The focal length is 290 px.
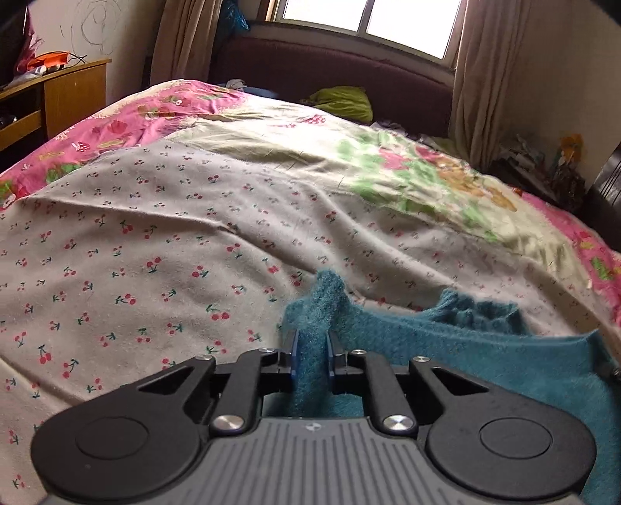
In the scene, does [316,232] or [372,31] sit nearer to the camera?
[316,232]

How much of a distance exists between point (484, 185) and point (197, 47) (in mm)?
1881

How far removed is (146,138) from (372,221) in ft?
1.426

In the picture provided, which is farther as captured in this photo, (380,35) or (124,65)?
(380,35)

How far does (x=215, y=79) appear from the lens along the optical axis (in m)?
1.600

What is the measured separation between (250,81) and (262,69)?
4.62 inches

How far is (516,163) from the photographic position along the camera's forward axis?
4.348ft

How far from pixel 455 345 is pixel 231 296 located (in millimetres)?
183

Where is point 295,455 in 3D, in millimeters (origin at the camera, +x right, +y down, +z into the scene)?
(-4, 38, 50)

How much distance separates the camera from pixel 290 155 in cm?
45.5

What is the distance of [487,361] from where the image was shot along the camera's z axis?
0.667 ft

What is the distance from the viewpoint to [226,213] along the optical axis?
0.280 m

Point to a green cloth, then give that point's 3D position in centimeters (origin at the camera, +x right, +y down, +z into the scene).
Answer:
(342, 101), at (16.8, -97.6, 147.5)

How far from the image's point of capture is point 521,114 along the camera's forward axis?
1.382 metres

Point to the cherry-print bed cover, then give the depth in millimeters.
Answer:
[155,232], 248 millimeters

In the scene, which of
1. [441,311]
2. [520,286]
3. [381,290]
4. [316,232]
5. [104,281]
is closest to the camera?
[104,281]

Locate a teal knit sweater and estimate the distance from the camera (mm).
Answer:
[446,342], 207 mm

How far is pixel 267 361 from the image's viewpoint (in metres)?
0.105

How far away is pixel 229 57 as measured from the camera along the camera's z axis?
1512 mm

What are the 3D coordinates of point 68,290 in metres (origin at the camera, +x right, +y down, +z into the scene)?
(-0.211, 0.018, 0.183)

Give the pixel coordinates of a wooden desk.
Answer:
(58,93)
